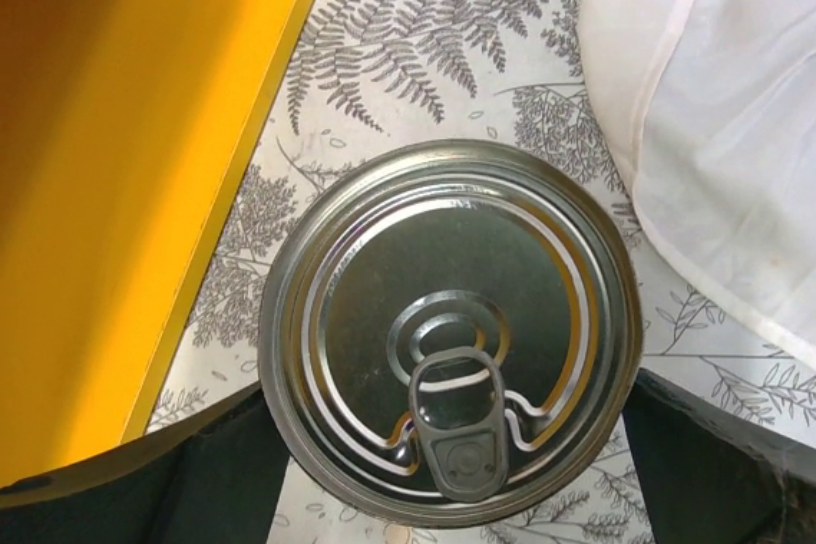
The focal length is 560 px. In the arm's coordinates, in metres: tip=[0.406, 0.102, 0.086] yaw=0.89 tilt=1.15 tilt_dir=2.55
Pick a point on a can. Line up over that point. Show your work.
Can: pixel (451, 345)
Going straight down, the gripper lands at: (461, 382)
Offset right in the image ≈ 0.005 m
Offset up in the image ≈ 0.002 m
Image right, in the arm's axes = (cos(yaw), sin(yaw)) = (cos(0.89), sin(0.89)) = (0.629, 0.777)
Image up, in the arm's axes = (-sin(yaw), cos(yaw)) = (-0.777, 0.629)
Move = offset right × image right + offset up × image up = 0.005 × (0.629, 0.777) + 0.002 × (-0.777, 0.629) = (0.002, 0.005) m
Target = tip + move = (0.406, 0.102) + (0.002, 0.005) = (0.408, 0.107) m
Length of the move = √(0.002² + 0.005²) = 0.005 m
Already lined up (within 0.02 m)? 0.005 < 0.02, so yes
